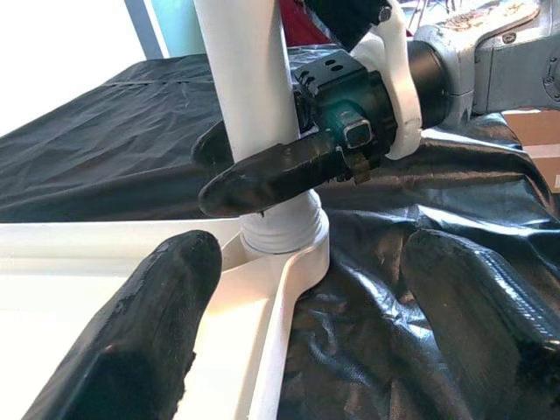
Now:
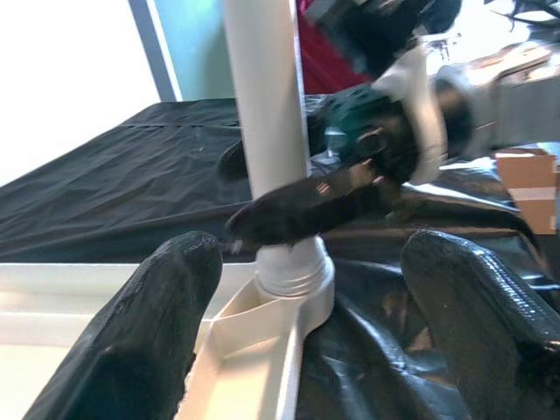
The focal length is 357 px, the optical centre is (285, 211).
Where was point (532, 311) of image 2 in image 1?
on the gripper
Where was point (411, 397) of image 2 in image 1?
[405, 348]
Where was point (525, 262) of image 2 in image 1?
[531, 205]
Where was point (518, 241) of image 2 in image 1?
[525, 184]
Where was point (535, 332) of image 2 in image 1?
on the gripper
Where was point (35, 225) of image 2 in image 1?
[11, 186]
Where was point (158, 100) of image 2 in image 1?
[144, 57]
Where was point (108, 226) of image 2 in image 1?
[88, 184]
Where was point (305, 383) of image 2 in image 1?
[291, 336]
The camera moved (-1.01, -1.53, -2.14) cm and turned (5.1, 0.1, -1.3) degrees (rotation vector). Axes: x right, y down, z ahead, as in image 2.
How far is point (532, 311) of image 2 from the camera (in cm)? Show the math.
In image 1: it moves with the camera, so can't triangulate
Estimated depth ≈ 6.2 cm
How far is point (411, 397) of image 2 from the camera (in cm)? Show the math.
In image 1: (405, 348)
Lens distortion: small
Without the rotation = (405, 348) rotated by (-5.1, -0.1, 1.3) degrees = (405, 389)
Parallax in y = 389 − 397 = -8 px, too small to triangulate
Estimated depth ≈ 18.3 cm
